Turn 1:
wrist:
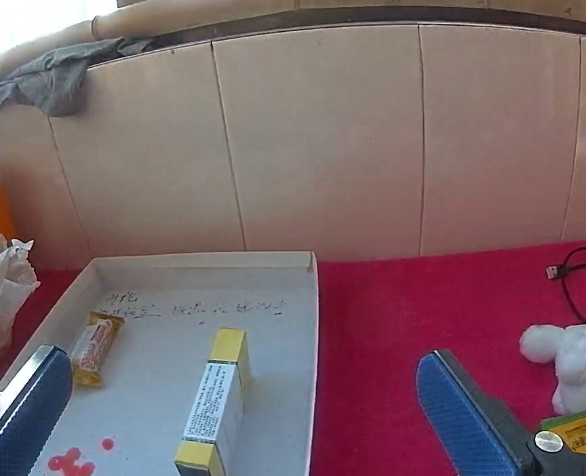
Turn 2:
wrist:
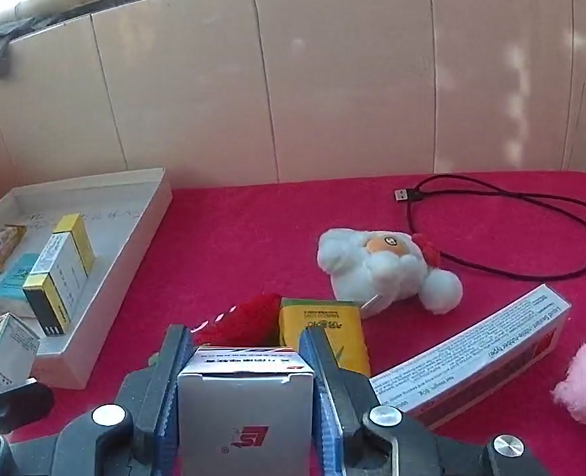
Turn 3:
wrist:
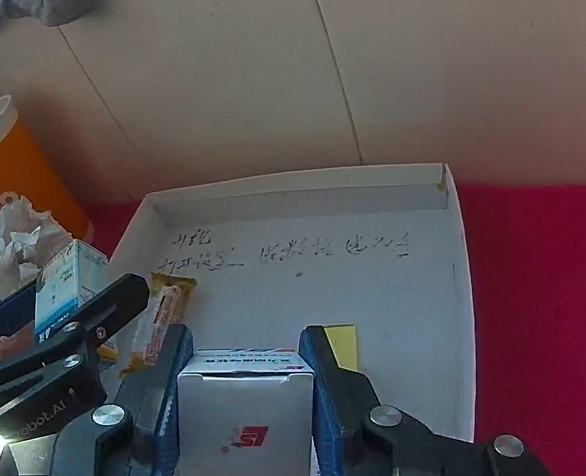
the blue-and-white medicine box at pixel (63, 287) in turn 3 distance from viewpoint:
182 millimetres
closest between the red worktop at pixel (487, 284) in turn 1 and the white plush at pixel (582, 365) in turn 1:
The white plush
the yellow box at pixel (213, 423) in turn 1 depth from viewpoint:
228 millimetres
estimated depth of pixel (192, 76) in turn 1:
376 millimetres
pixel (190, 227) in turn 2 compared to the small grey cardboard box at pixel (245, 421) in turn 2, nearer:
The small grey cardboard box at pixel (245, 421) in turn 2
